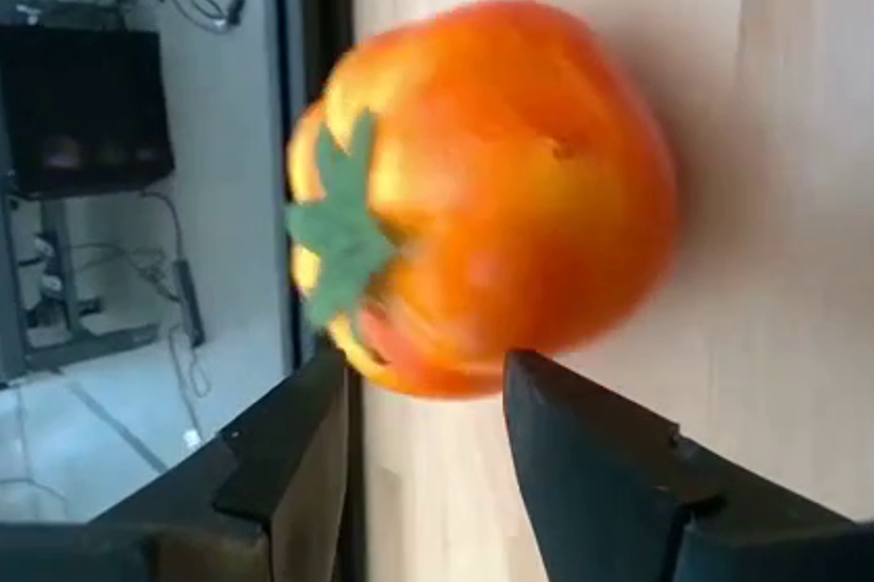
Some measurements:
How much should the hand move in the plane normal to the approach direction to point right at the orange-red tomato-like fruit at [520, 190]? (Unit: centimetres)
Right: 1.3 centimetres / up: 3.0 centimetres.
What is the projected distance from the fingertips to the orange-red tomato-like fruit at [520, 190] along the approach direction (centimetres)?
About 0.9 centimetres.
